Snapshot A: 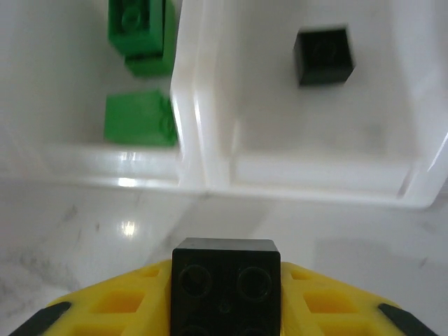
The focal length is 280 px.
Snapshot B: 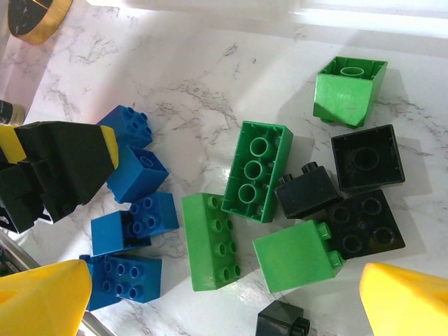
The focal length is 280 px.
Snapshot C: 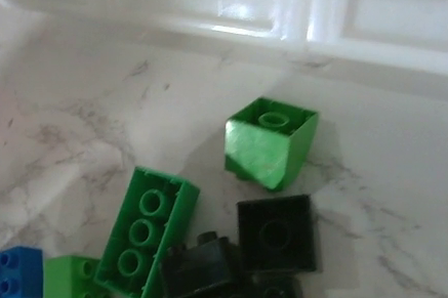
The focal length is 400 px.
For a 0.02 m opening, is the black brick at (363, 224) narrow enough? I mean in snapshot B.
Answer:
no
